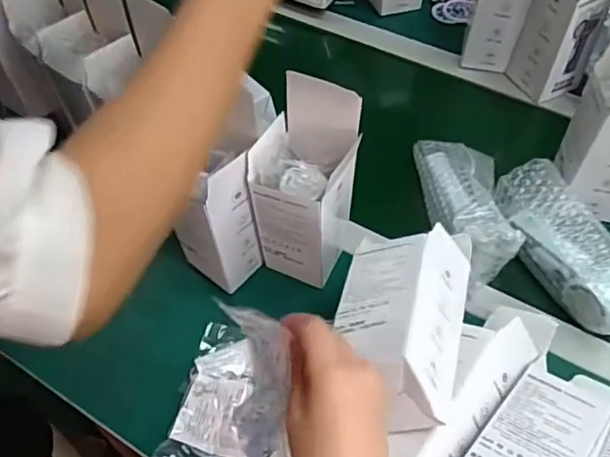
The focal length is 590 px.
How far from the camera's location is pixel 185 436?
0.552 m

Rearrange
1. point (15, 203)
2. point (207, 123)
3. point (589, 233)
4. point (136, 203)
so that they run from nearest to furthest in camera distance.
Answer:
point (15, 203) → point (136, 203) → point (207, 123) → point (589, 233)

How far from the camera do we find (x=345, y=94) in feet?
1.633

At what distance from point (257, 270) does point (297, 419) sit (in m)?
0.341

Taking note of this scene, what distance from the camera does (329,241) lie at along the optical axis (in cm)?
61.2

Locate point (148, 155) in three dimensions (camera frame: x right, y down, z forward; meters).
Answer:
(-0.079, -0.037, 0.294)

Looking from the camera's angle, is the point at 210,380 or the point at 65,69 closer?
the point at 210,380

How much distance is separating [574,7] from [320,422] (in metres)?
0.598

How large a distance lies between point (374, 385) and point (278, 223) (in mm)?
275

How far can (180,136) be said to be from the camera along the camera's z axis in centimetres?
30.6

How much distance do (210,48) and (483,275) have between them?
17.16 inches

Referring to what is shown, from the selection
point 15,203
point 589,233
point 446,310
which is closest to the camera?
point 15,203

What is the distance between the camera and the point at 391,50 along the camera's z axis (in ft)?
2.986

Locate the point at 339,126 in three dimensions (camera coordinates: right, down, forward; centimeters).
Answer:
(3.2, -9.3, 53.3)

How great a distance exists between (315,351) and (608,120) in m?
0.426

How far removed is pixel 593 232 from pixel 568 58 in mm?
271

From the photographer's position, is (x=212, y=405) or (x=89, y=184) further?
(x=212, y=405)

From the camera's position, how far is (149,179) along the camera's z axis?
29.3 centimetres

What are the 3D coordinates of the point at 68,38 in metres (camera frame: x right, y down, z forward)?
(-0.261, -0.209, 0.644)

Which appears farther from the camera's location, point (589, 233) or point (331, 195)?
point (589, 233)

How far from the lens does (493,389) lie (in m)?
0.492

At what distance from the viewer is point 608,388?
22.10 inches

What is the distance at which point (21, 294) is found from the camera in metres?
0.263
